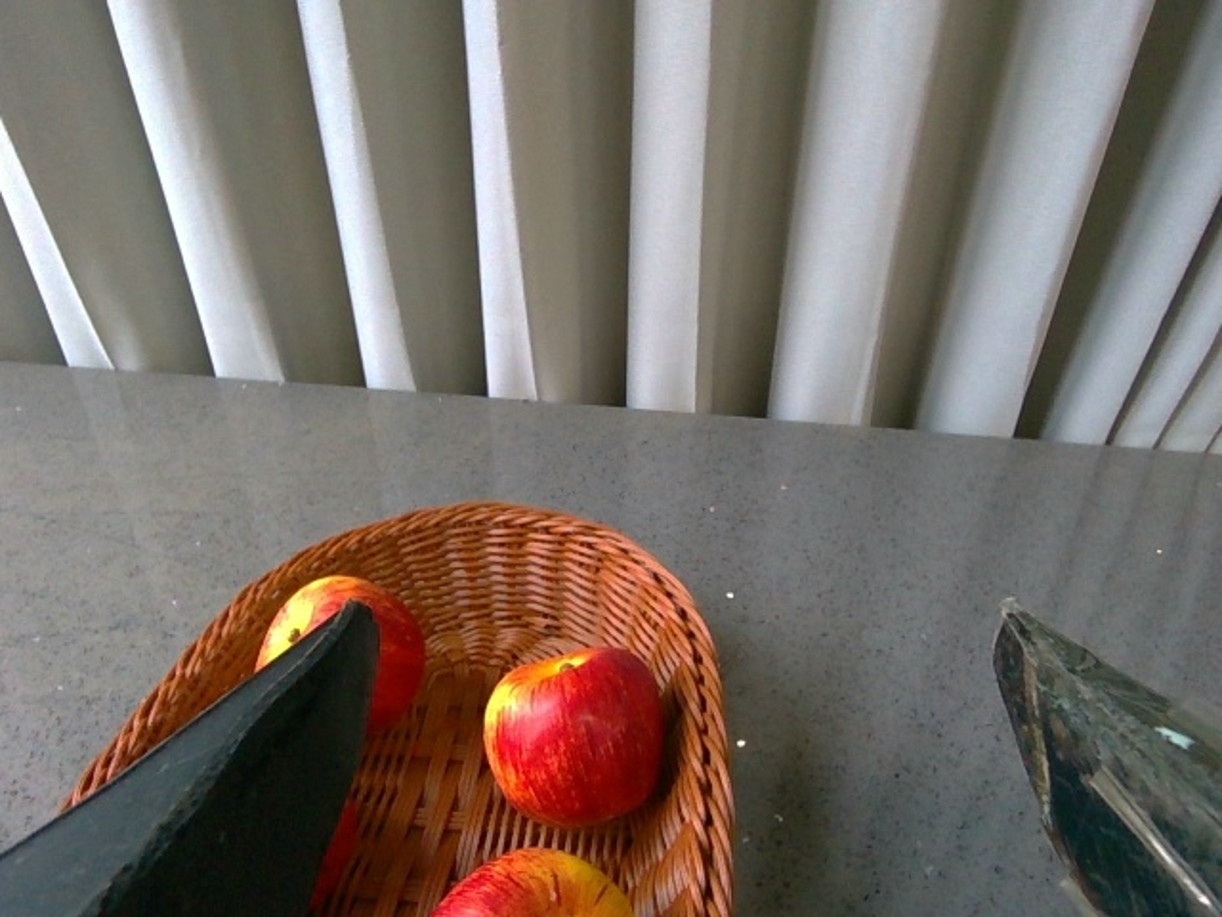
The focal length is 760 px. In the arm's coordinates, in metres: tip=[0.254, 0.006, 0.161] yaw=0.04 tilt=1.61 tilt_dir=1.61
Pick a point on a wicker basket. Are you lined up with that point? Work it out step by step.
Wicker basket: at (575, 554)
Where the gripper would land, going straight down: below the image
Error right in the image ≈ -0.020 m
Error up in the image ≈ 0.266 m
Image right, in the arm's axes = (cos(yaw), sin(yaw)) = (cos(0.04), sin(0.04)) = (0.999, 0.040)
Image up, in the arm's axes = (-sin(yaw), cos(yaw)) = (-0.040, 0.999)
Move = error right × image right + error up × image up = -0.020 × (0.999, 0.040) + 0.266 × (-0.040, 0.999) = (-0.031, 0.265) m
Target = tip + move = (0.254, 0.006) + (-0.031, 0.265) = (0.223, 0.271) m
Distance to move = √((-0.031)² + 0.265²) = 0.267 m
Lined up (within 0.02 m)? 0.267 ≥ 0.02, so no
